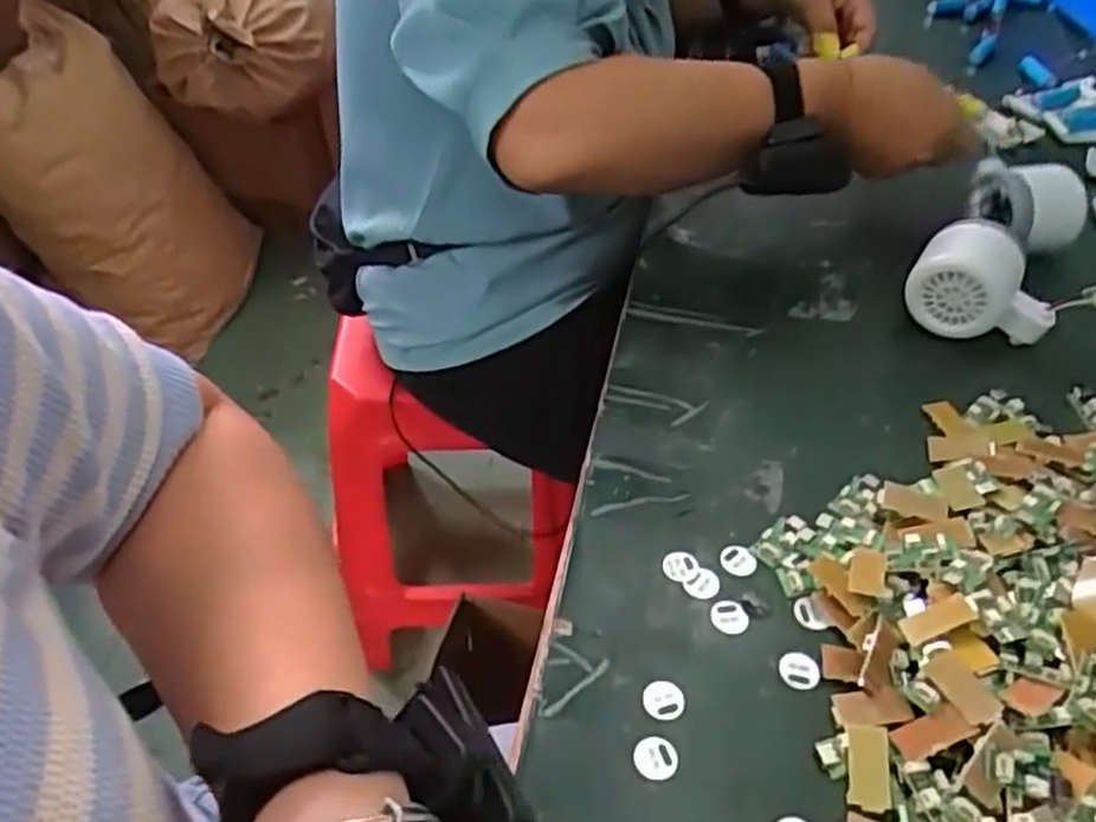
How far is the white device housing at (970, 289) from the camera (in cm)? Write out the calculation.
Edge pixels: (906, 309), (1054, 309)
Actual size ~ 9.0 cm
Size in the image = 1054 - 906 = 148 px
Focal length ~ 850 px
Depth = focal length * actual size / size in the image = 850 * 9.0 / 148 = 51.7 cm
